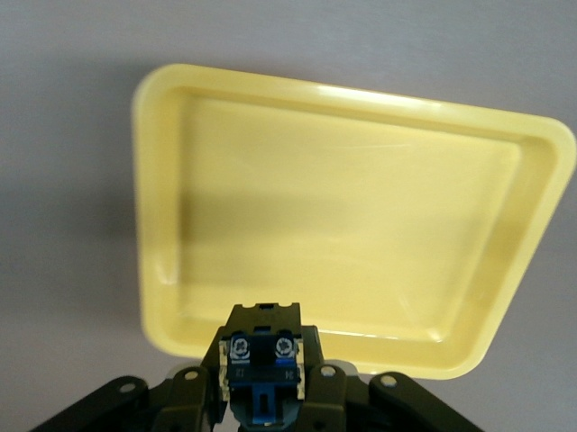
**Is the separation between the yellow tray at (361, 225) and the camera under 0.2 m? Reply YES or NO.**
NO

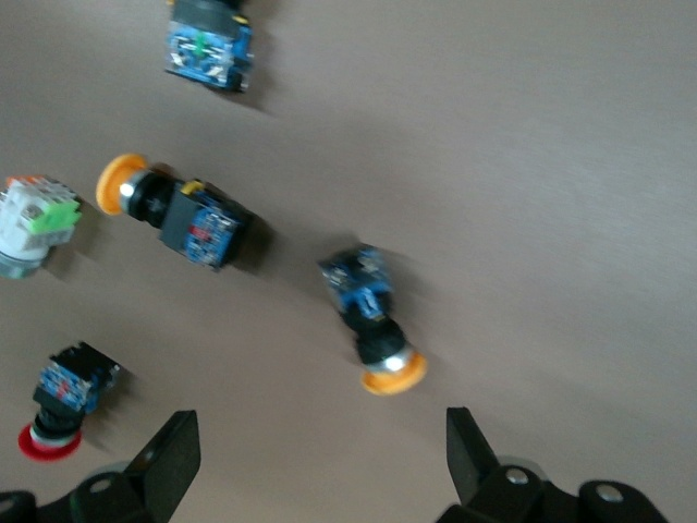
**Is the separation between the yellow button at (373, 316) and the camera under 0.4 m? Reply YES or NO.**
YES

